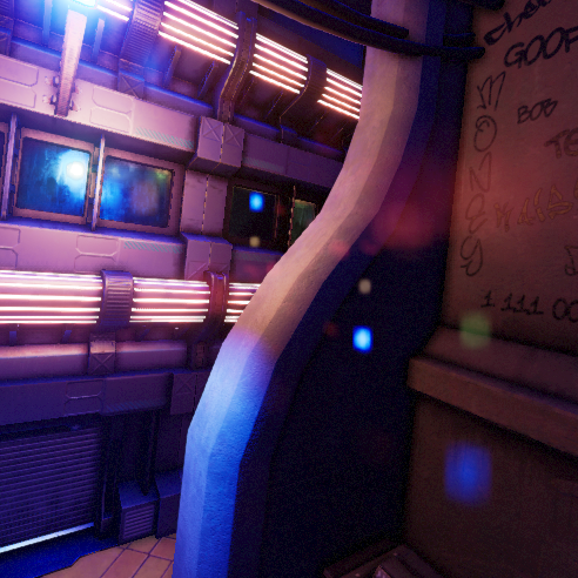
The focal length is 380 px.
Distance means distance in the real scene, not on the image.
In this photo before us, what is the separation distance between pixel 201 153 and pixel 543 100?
5469mm

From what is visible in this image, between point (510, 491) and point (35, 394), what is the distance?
6861mm

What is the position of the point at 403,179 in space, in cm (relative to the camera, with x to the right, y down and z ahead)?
(160, -154, 507)

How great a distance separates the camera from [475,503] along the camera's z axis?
17.5ft

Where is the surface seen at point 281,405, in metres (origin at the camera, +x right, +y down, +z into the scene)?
(-0.08, 1.31, 4.40)

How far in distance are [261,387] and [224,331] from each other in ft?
13.0

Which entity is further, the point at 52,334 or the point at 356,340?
the point at 52,334

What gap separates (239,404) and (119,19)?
5.97 m

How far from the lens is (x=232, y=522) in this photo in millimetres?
4242

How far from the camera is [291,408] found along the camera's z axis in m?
4.80

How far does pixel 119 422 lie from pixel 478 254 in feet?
22.1

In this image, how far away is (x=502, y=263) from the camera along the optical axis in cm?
548

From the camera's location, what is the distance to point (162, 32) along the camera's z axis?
19.3ft

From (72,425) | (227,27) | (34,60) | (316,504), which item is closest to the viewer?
(316,504)

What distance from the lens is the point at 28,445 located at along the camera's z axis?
259 inches

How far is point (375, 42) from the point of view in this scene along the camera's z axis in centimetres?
449

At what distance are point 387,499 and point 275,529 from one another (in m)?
2.08

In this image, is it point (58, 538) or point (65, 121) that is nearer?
point (65, 121)

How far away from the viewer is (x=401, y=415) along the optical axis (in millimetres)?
6021

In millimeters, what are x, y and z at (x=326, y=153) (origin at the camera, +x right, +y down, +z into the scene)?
(899, -3267, 8745)

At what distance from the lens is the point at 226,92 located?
22.5 ft

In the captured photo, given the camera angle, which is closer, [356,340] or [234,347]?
[234,347]

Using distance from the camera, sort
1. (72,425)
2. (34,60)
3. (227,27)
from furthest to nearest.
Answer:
1. (72,425)
2. (227,27)
3. (34,60)
